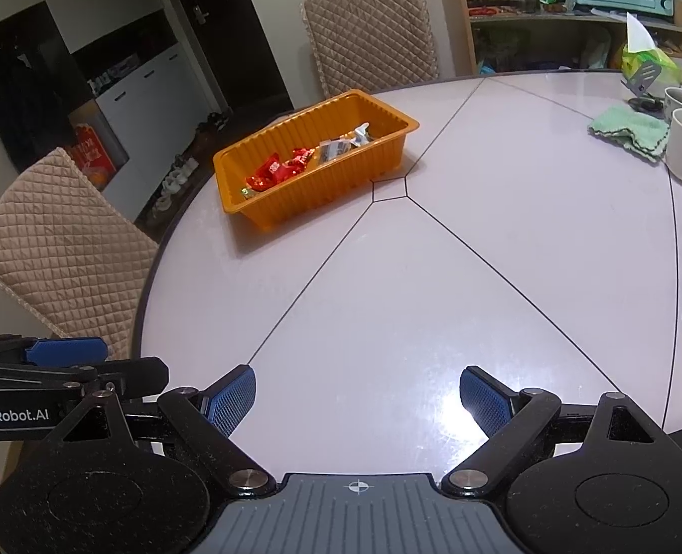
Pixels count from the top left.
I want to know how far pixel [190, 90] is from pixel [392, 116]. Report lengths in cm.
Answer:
~290.6 cm
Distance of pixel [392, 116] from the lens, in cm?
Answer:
~49.1 cm
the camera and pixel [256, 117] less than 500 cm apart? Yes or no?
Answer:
yes
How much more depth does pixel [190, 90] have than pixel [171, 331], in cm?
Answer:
~226.4 cm
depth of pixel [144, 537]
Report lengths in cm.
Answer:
~3.8 cm
